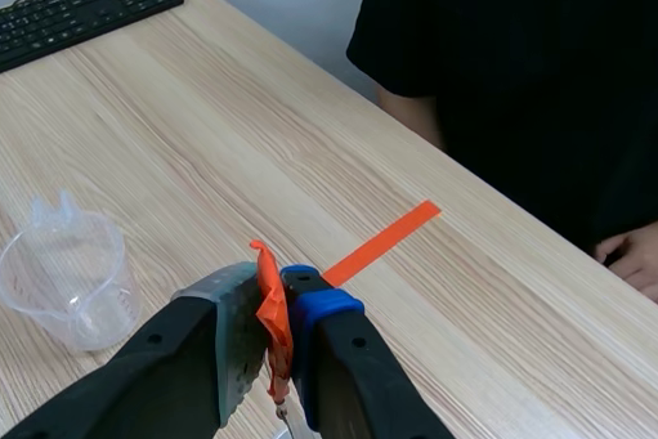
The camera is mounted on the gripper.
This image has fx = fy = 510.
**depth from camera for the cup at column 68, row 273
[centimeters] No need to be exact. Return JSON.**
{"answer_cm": 47}

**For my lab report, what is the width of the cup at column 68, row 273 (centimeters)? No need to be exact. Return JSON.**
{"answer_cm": 11}

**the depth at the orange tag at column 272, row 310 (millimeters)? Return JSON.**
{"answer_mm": 110}

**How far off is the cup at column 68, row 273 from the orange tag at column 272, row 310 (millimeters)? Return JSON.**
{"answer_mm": 425}

